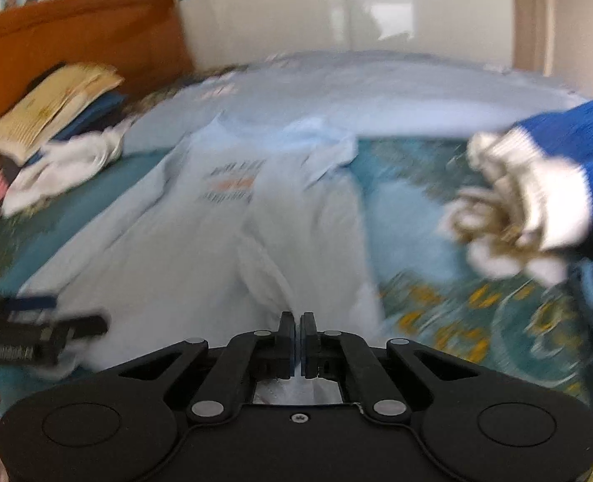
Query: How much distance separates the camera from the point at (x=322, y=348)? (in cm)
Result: 9.7cm or so.
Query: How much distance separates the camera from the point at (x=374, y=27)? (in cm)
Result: 149.0cm or so.
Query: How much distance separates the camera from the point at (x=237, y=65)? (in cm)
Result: 150.4cm or so.
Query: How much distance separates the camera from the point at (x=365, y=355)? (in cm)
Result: 8.0cm or so.
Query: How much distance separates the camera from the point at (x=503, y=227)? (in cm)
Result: 26.7cm or so.
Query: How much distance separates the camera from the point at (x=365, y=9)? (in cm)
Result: 142.9cm or so.
